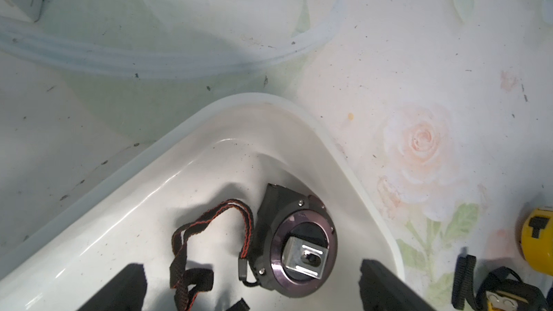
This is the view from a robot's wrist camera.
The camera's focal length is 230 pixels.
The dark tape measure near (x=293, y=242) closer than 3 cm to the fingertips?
No
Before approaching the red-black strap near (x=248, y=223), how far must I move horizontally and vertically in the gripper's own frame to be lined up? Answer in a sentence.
Aligning the claw with the red-black strap near (x=248, y=223) in the gripper frame takes 0.2 cm left and 3.6 cm down.
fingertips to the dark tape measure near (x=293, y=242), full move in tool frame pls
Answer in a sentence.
The TCP reaches the dark tape measure near (x=293, y=242) after a tool-frame translation of 2.7 cm right, 3.9 cm down and 4.2 cm forward.
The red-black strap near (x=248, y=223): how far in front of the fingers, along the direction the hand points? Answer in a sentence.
Along the gripper's pointing direction, the red-black strap near (x=248, y=223) lies ahead of the fingertips by 5.5 cm.
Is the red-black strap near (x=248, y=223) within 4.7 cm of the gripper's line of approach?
Yes
